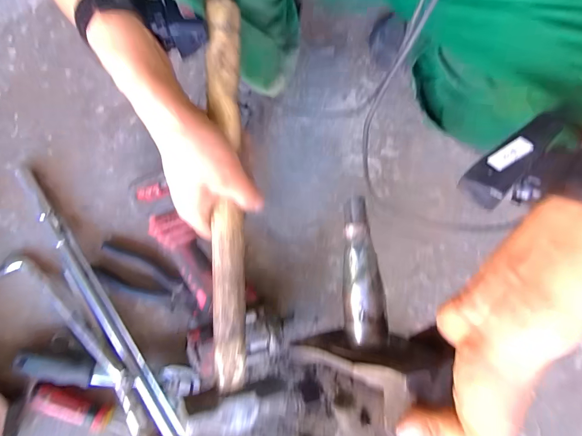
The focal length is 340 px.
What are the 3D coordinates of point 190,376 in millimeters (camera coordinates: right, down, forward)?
(-127, 198, 412)

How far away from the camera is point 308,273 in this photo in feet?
1.633

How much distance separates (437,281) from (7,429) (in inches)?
23.20

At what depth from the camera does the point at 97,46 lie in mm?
262

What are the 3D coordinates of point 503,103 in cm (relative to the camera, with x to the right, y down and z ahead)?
(20.5, -11.3, 36.0)

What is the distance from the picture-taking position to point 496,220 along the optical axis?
1.724ft

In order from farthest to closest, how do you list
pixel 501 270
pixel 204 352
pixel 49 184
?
pixel 49 184 → pixel 204 352 → pixel 501 270

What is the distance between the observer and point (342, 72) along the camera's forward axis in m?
0.561

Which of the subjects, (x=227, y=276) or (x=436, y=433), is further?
(x=227, y=276)

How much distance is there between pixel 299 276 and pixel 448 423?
27.8cm

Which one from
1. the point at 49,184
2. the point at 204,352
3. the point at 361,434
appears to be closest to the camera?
the point at 361,434

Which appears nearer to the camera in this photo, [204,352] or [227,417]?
[227,417]

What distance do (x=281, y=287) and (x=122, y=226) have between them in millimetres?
249

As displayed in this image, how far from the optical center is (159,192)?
419mm

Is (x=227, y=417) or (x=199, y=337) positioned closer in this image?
(x=227, y=417)

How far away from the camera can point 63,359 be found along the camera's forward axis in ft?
1.357

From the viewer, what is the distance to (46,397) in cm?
39.1

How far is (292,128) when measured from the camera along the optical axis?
0.534 m

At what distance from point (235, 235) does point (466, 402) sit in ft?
0.689

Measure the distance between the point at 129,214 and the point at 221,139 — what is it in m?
0.282

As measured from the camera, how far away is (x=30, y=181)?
0.454 metres

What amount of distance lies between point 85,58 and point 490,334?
0.637 metres

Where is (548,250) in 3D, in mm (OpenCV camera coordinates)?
(151, 19, 222)
